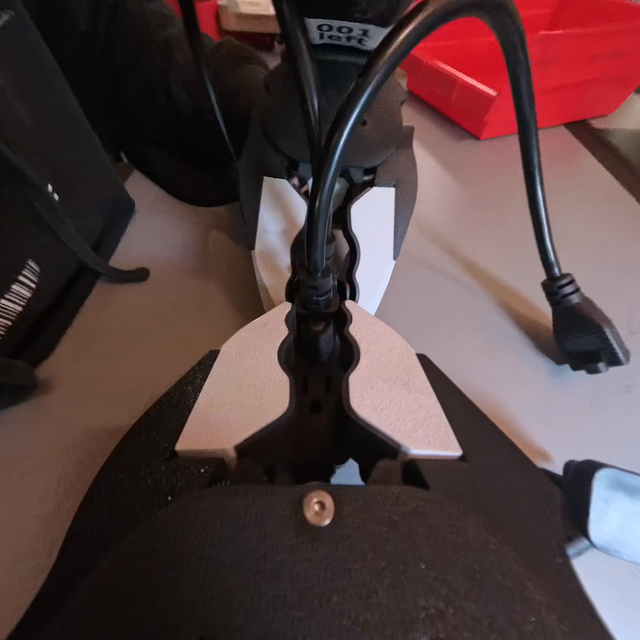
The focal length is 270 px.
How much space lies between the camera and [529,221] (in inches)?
10.72

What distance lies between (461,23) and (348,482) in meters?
0.633

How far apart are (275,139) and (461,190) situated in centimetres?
24.4

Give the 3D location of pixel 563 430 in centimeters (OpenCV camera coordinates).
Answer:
(15.0, 6.8, 16.5)

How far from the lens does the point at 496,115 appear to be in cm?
33.2

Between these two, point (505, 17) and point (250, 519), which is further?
point (505, 17)

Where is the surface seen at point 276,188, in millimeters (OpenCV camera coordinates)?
(-24, -73, 149)

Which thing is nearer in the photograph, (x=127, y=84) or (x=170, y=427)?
(x=170, y=427)

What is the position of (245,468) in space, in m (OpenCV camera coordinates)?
(-0.016, 0.033, 0.059)

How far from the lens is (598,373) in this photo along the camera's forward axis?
0.167m

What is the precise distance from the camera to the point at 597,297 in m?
0.222

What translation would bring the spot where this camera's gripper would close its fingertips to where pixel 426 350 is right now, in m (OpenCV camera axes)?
(0.076, 0.030, 0.047)

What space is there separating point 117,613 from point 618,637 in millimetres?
205

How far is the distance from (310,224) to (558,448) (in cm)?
19.2

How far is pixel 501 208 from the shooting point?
0.928 ft

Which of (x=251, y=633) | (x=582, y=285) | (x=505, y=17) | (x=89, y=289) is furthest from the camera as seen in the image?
(x=582, y=285)

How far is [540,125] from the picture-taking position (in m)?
0.377

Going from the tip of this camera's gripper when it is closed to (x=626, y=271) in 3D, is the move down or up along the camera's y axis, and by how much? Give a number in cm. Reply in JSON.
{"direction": "up", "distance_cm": 3.5}

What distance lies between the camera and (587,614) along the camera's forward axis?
4.1cm

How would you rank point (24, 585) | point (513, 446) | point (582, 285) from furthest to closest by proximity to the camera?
point (582, 285) > point (24, 585) > point (513, 446)

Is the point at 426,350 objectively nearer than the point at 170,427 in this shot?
No

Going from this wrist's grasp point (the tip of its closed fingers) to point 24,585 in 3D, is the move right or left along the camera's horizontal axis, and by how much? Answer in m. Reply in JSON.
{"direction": "left", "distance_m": 0.130}

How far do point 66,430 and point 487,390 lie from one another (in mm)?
257

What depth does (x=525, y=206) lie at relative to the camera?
0.940 ft

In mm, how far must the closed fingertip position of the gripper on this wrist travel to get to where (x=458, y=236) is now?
189

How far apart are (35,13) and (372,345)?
0.372 metres

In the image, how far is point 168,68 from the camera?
0.756ft
